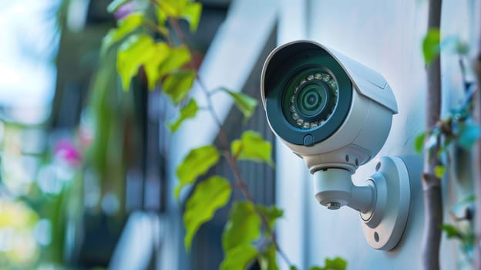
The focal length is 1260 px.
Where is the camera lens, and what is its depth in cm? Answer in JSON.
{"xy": [310, 98], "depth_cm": 84.0}
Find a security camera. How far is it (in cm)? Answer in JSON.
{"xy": [338, 129], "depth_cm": 80.9}
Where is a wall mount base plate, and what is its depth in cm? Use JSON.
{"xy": [388, 204], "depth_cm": 86.2}
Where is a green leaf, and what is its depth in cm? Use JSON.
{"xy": [204, 204], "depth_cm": 104.7}
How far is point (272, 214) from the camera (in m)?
1.05
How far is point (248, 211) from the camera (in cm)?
106.0
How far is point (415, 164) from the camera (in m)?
0.85
